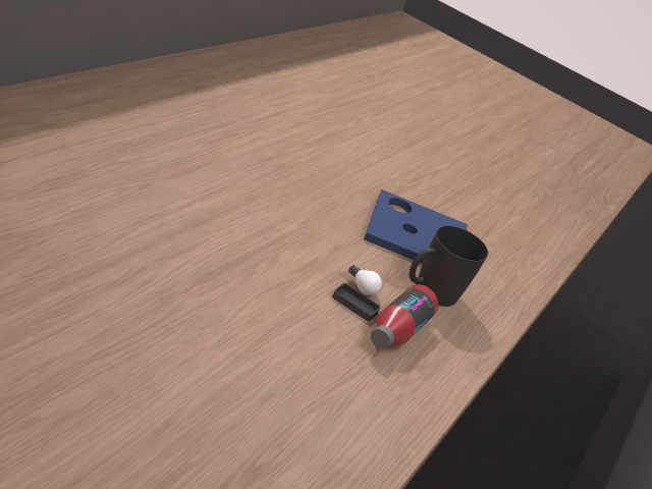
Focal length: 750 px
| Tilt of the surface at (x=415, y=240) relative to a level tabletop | 0 deg |
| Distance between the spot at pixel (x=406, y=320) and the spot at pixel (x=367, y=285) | 10.5 cm |
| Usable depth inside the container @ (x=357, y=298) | 1.0 cm |
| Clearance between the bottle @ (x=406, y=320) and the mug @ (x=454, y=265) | 3.2 cm |
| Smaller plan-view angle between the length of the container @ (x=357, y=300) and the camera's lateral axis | 32 deg |
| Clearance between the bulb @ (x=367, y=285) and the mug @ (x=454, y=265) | 4.9 cm |
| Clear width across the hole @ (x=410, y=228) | 2.9 cm |
